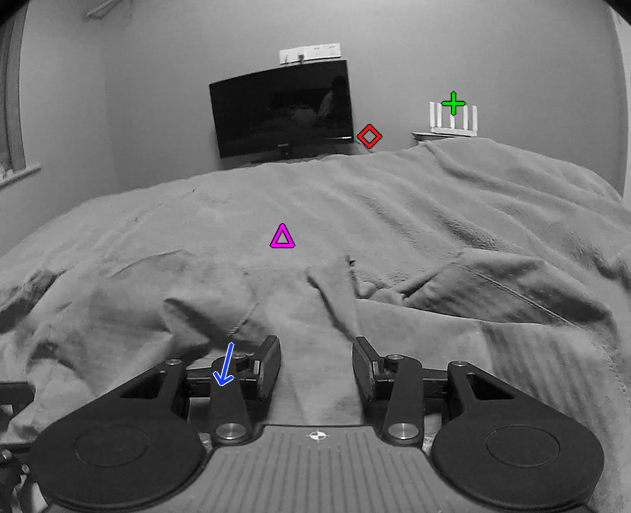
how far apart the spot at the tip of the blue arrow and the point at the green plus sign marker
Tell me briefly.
My estimate is 1.73 metres.
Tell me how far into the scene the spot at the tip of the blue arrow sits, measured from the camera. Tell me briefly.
Maybe 0.08 metres.
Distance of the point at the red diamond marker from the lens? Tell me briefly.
Its depth is about 1.47 metres.
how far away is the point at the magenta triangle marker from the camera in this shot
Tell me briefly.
Roughly 0.36 metres.
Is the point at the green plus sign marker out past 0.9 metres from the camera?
Yes
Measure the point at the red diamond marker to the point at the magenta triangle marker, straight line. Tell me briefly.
Roughly 1.36 metres.
